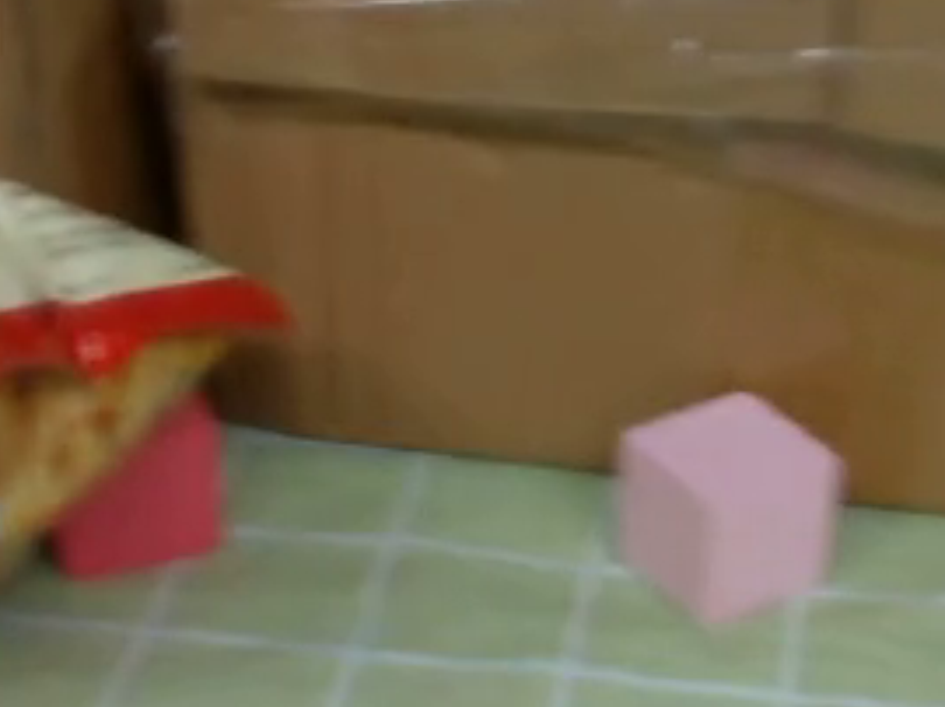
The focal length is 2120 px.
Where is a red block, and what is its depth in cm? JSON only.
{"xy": [141, 495], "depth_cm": 48.3}
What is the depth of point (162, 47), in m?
0.480
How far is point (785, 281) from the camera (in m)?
0.486
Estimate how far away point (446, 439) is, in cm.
53.4
